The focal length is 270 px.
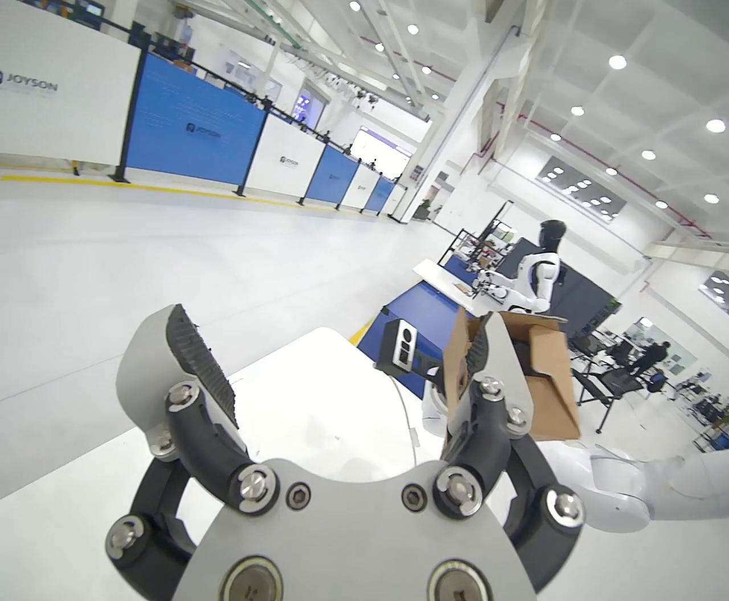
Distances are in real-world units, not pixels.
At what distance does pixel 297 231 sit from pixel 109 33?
7.679 ft

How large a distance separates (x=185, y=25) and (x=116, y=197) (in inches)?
174.29

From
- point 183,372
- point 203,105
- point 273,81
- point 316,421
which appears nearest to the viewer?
point 183,372

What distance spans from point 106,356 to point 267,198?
350.6 cm

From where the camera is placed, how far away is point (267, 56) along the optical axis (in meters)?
5.03

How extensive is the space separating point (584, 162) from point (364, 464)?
8.13 m

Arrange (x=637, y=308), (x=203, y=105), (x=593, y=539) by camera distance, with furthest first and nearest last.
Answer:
1. (x=637, y=308)
2. (x=203, y=105)
3. (x=593, y=539)

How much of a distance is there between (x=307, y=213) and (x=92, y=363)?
381.8cm

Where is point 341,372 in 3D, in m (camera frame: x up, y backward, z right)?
(-0.166, -0.701, -0.035)

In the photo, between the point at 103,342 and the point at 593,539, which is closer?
the point at 103,342

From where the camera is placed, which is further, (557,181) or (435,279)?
(557,181)

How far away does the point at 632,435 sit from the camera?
3.47 metres

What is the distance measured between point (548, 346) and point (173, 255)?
2235mm

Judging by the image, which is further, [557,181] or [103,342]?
[557,181]

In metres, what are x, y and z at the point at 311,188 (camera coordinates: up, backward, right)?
(2.079, -4.688, -0.758)

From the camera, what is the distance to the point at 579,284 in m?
4.70

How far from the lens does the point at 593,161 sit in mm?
5665

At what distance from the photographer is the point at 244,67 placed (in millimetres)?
4847

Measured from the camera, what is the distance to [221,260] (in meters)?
2.11

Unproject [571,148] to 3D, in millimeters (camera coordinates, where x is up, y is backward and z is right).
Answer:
(3586, -5767, 4852)

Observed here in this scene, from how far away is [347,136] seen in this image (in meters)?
6.39

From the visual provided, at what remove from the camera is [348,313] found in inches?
97.21

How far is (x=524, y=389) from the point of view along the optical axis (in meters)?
0.09
